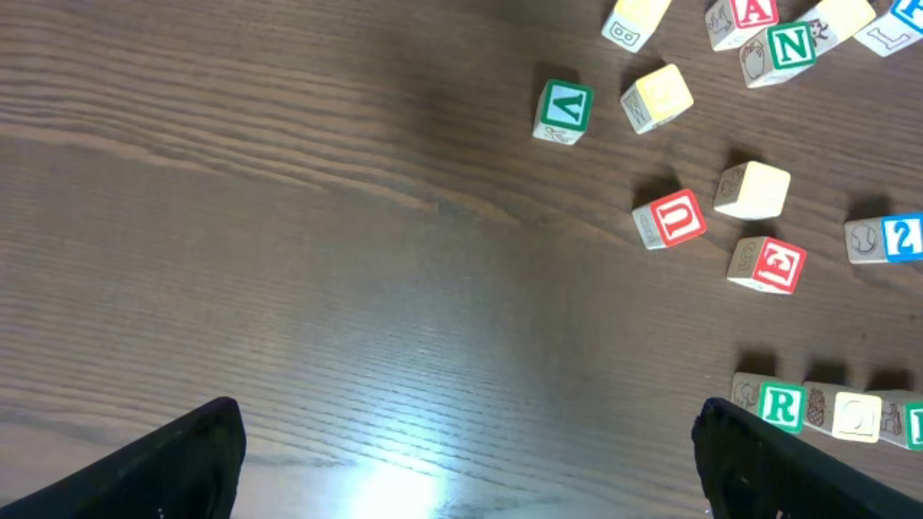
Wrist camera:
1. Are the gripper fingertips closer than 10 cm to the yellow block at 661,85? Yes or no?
no
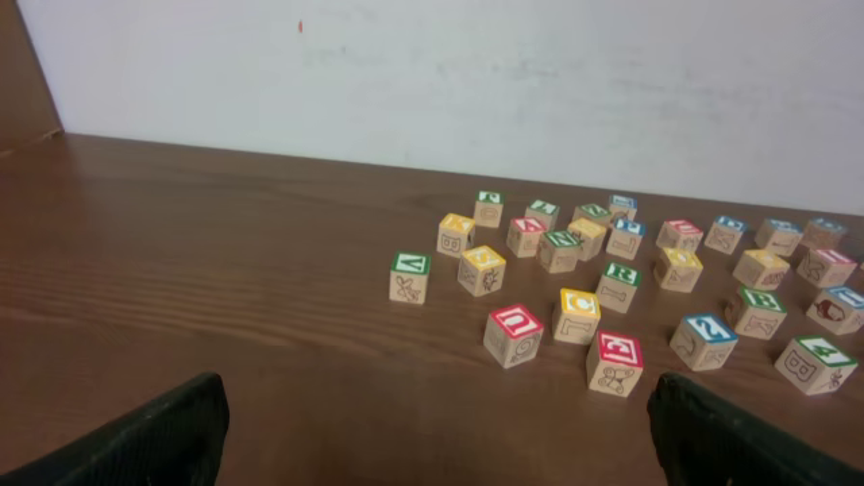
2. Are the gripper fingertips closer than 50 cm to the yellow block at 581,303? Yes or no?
yes
